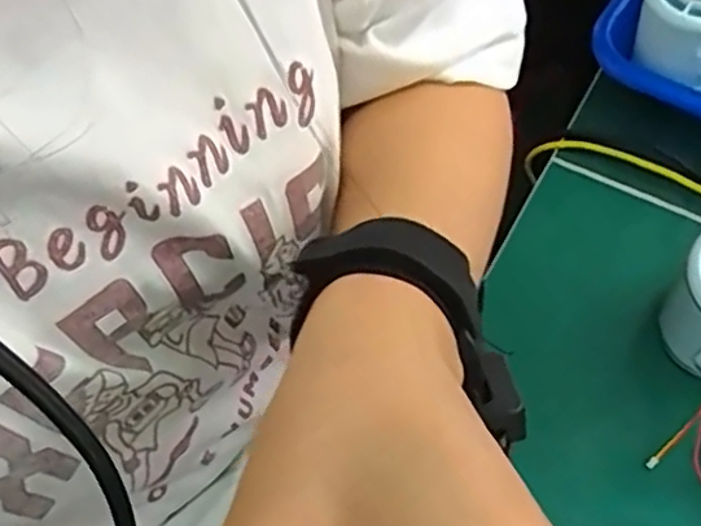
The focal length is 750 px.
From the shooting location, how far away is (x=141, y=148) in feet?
0.730

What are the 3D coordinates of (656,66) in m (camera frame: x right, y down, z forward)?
(0.155, -0.094, 0.388)

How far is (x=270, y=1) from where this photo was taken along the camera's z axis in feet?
0.774

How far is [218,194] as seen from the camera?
243mm

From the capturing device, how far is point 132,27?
0.705ft

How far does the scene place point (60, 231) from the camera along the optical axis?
221 mm

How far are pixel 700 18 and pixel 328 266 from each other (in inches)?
9.94

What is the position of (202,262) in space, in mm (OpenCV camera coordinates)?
(-47, 2, 257)

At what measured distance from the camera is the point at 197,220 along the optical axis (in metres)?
0.240

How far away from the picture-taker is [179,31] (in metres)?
0.224

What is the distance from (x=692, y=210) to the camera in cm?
37.4

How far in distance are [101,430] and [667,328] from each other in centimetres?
24.4

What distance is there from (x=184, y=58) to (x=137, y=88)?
17mm

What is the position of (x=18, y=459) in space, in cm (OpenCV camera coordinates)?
(-10.3, 6.3, 23.7)

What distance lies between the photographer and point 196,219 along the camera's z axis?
0.239m

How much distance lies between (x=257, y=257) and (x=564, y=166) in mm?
204
